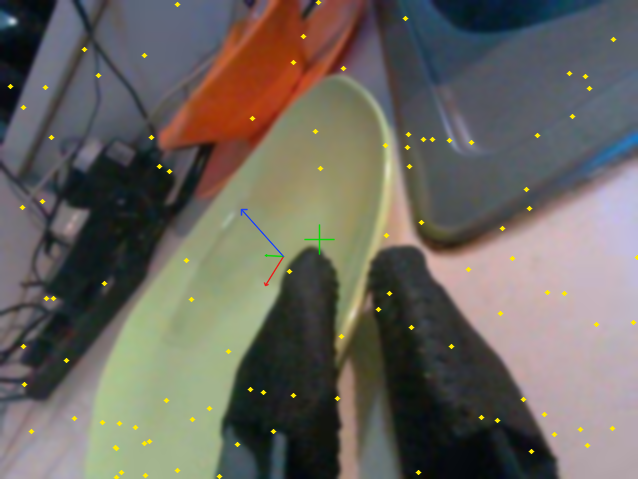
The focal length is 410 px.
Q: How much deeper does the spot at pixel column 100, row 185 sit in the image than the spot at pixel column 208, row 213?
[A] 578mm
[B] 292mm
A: B
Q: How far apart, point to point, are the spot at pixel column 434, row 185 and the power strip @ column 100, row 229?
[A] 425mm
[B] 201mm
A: A
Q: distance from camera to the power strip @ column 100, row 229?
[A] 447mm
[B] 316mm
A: A
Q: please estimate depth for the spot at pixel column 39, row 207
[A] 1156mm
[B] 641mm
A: B
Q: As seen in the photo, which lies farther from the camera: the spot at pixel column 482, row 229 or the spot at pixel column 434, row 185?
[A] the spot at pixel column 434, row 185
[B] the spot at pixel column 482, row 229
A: A
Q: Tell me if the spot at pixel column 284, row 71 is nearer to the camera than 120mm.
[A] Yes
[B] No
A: B
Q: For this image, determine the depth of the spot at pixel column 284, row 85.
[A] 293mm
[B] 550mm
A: A
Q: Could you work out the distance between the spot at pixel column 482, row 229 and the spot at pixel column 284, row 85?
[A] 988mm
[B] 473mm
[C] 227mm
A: C
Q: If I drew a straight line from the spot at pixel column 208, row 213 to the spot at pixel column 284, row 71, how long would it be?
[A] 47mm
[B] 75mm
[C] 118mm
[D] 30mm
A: C
